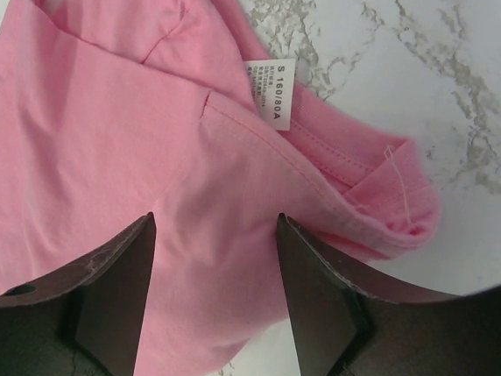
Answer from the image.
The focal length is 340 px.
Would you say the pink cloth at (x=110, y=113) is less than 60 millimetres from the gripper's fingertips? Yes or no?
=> no
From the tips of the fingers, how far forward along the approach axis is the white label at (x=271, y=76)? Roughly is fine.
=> 6 centimetres
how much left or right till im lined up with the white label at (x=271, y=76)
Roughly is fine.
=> right 3 centimetres
